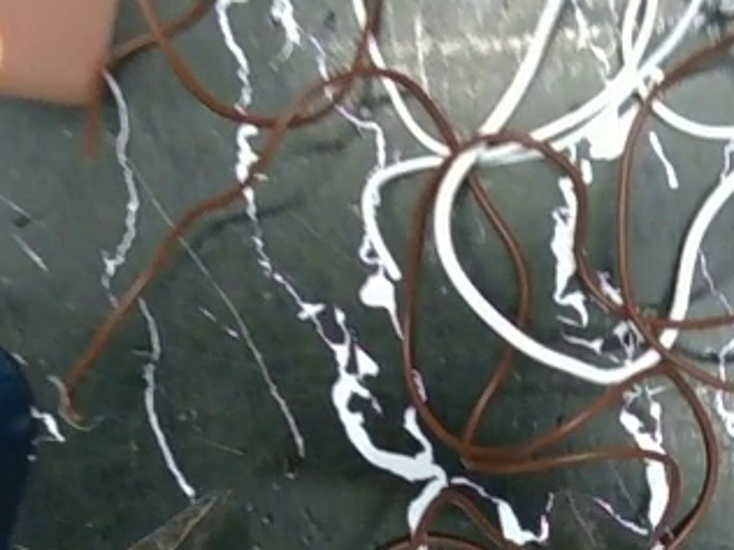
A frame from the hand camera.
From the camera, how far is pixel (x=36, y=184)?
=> about 22 centimeters
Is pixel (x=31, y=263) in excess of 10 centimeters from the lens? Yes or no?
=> yes
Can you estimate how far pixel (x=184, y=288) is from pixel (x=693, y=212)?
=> about 11 centimeters
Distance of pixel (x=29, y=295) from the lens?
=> about 23 centimeters
